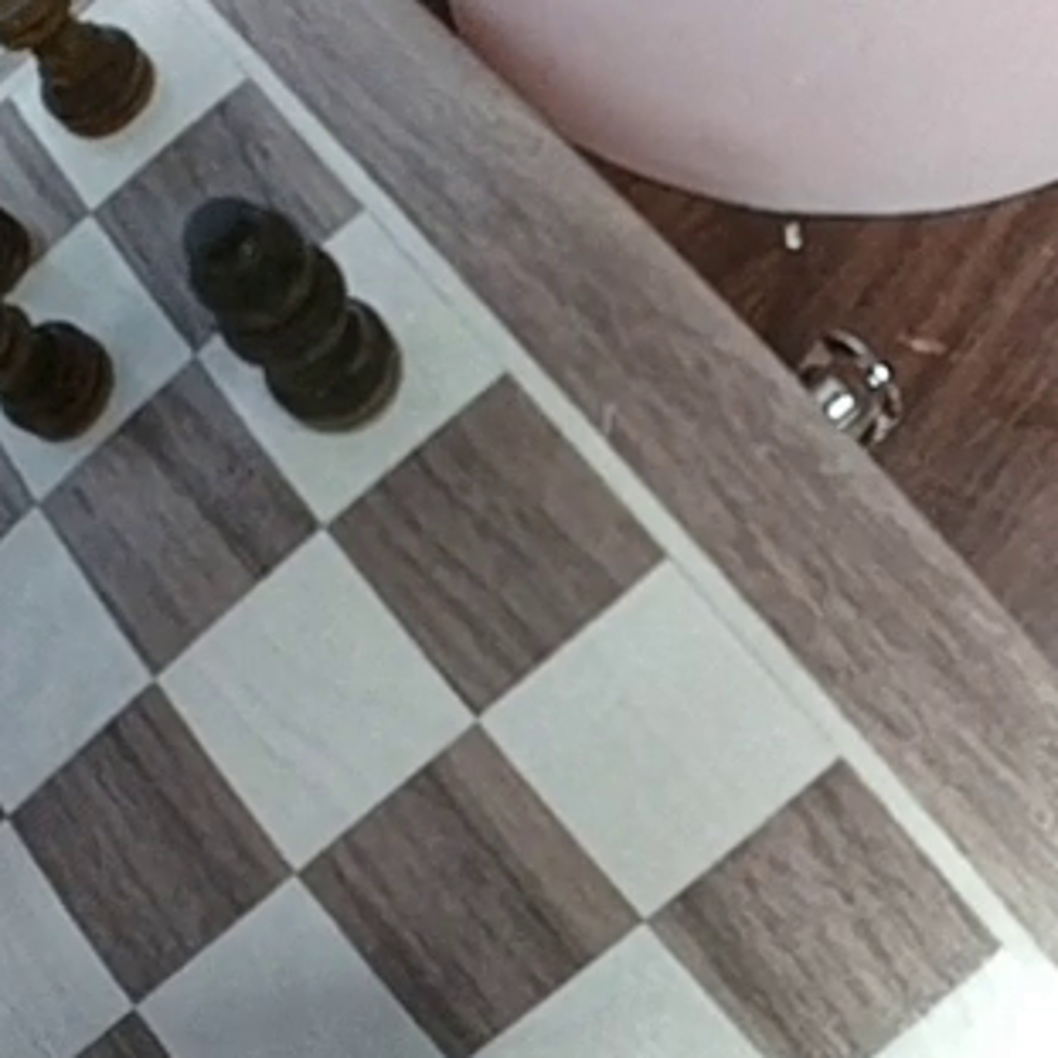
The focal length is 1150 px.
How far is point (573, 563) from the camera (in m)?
0.135
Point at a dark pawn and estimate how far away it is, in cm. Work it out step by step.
Pixel: (277, 294)
Opposite edges: (240, 352), (337, 267)
Size in pixels = sqrt((337 - 240)^2 + (352 - 267)^2) = 129 px
Physical size: about 1.3 cm
Distance from the camera = focal length * physical size / size in pixels = 1150 * 1.3 / 129 = 11.6 cm
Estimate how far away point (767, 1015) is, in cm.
12.5
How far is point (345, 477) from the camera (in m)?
0.139
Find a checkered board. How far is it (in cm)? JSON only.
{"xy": [127, 855], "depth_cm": 13.5}
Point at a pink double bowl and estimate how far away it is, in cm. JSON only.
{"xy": [760, 39], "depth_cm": 13.2}
